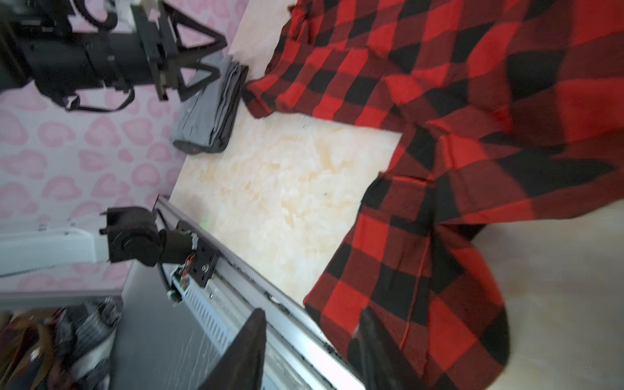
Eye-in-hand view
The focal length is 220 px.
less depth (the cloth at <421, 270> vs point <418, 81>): The cloth at <421, 270>
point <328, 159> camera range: 31.7 cm
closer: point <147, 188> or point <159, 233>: Point <159, 233>
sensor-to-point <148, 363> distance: 44.8 cm
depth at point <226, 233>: 41.7 cm
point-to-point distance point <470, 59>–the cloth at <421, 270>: 20.2 cm
